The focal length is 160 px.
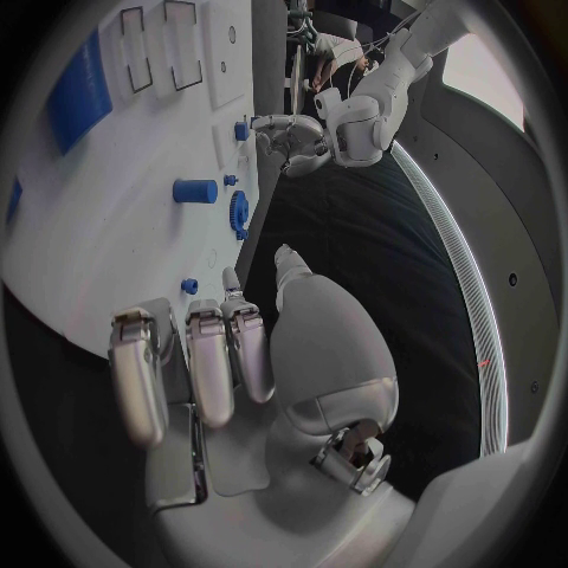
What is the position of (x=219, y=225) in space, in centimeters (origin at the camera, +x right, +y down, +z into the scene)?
(-9.2, -7.2, 22.8)

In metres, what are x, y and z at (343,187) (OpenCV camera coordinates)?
(0.562, -0.678, 1.236)

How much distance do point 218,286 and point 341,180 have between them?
1.466 metres

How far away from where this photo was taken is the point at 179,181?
4.42 inches

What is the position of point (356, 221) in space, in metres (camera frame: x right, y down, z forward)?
(0.553, -0.358, 1.034)

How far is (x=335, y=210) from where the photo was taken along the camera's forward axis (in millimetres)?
1067

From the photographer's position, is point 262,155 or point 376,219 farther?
point 376,219

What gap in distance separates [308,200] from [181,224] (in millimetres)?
1096

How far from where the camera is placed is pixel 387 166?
1805 mm

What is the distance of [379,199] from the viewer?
4.069 ft

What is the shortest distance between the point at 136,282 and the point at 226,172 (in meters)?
0.192

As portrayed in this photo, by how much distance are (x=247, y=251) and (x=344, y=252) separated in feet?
2.244

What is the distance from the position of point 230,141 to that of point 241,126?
28 millimetres

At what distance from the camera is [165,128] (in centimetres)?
8.4

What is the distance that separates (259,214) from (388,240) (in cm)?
100.3

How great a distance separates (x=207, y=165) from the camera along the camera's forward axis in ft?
0.538

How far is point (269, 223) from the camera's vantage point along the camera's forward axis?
3.187 feet

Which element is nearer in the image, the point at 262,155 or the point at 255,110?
the point at 255,110

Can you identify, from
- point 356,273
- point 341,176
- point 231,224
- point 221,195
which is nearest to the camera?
point 221,195

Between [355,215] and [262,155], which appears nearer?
[262,155]

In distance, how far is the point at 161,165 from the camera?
9.1 cm

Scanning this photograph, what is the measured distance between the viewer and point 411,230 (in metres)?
1.095

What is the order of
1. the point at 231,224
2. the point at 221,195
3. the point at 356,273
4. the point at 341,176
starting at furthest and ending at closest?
the point at 341,176, the point at 356,273, the point at 231,224, the point at 221,195
